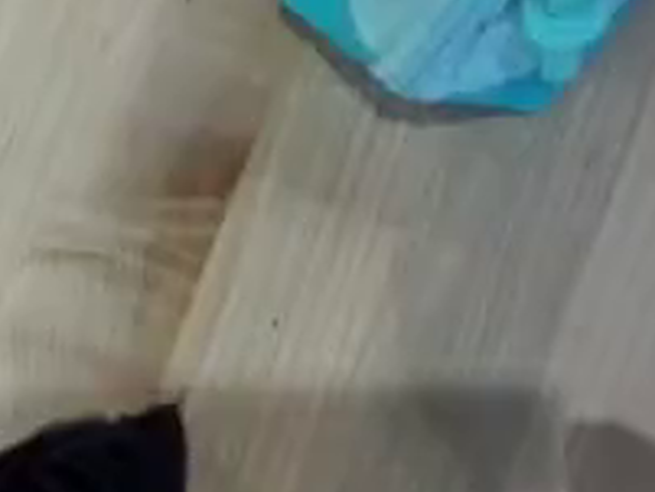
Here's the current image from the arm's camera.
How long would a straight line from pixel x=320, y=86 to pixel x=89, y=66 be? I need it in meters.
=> About 0.062 m
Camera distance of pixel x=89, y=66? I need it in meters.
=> About 0.318 m
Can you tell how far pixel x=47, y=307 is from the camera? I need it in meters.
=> About 0.304 m
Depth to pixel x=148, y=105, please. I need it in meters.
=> About 0.317 m
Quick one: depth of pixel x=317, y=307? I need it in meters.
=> About 0.309 m
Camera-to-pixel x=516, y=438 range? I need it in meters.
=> About 0.306 m
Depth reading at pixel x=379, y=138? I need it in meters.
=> About 0.320 m
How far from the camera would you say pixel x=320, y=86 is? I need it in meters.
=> About 0.322 m
